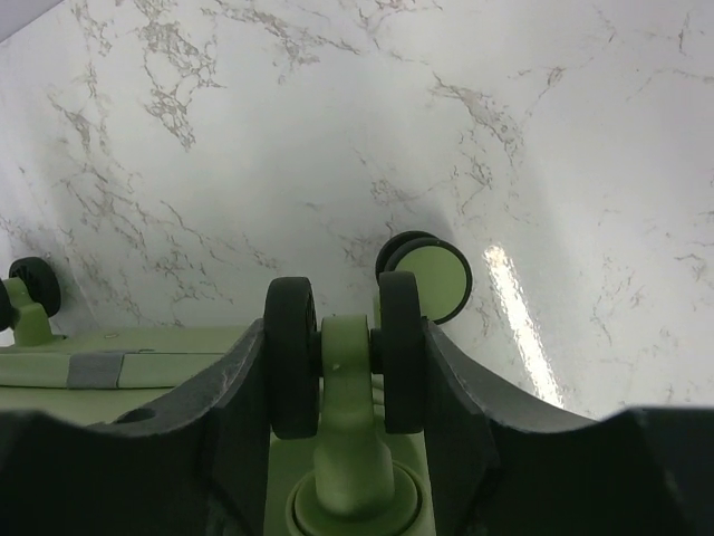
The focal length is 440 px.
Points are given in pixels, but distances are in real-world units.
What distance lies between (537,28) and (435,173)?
0.354 ft

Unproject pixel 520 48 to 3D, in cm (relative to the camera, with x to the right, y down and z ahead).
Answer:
(10.5, -14.0, 27.5)

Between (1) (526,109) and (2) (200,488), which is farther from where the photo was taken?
(1) (526,109)

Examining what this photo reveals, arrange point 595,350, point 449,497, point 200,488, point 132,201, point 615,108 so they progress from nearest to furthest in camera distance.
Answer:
point 200,488 < point 449,497 < point 615,108 < point 595,350 < point 132,201

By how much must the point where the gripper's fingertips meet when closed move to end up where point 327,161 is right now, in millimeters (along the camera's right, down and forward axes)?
(-18, -98, 164)

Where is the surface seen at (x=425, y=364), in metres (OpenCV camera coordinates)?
(0.020, 0.026, 0.121)

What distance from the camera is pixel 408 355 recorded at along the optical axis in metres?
0.13

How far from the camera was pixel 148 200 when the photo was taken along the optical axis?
1.137 ft

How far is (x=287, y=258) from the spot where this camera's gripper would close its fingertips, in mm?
193

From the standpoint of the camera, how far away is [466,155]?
0.966 ft

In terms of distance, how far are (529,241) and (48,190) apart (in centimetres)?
38.5

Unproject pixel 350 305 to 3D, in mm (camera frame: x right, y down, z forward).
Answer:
(-3, 28, 332)

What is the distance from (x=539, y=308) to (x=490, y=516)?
0.846 feet

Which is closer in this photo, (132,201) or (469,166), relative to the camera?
(469,166)

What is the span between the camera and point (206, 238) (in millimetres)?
343

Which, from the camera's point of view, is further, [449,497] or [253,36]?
[253,36]

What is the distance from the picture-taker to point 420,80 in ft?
0.95

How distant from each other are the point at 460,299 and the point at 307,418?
162 mm

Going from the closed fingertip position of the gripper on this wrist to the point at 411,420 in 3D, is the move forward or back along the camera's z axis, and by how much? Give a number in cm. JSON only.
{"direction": "back", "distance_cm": 2.2}

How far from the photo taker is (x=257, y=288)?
34.4cm

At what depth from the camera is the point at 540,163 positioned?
287mm

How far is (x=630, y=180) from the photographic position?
0.912ft

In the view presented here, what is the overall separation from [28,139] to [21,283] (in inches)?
4.68

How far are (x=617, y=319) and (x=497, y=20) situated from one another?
21.4 cm

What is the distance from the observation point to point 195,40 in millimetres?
314

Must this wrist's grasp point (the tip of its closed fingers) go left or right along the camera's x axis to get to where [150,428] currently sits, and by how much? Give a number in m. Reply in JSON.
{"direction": "left", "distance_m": 0.028}

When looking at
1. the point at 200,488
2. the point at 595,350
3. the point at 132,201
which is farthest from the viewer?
the point at 132,201
